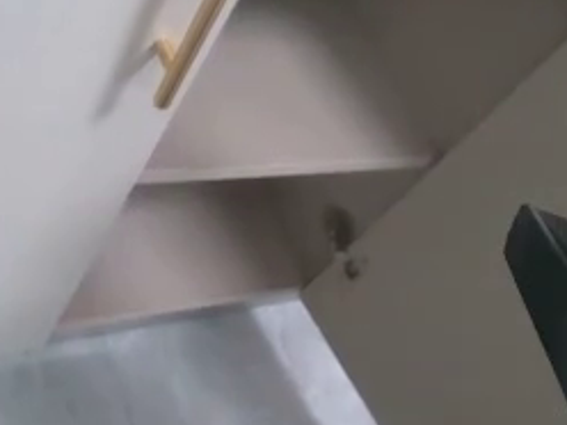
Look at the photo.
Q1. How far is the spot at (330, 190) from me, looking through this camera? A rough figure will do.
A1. ~38 inches.

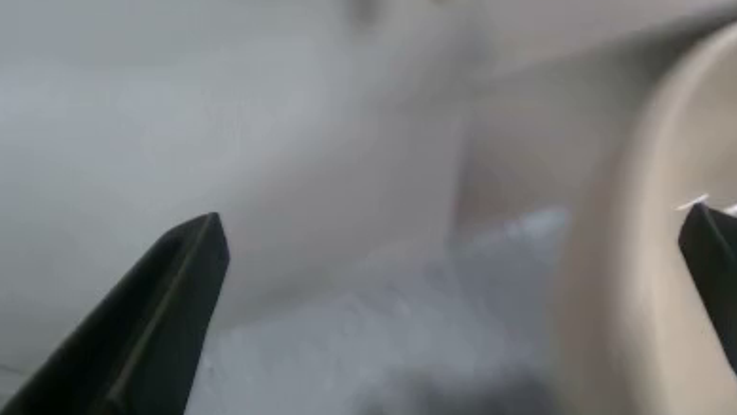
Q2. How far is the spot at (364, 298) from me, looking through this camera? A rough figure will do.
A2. ~28 inches.

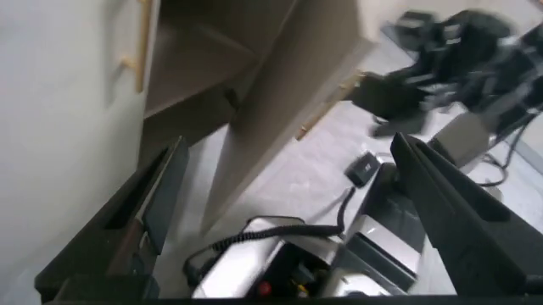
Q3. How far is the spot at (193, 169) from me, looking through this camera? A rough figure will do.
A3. ~36 inches.

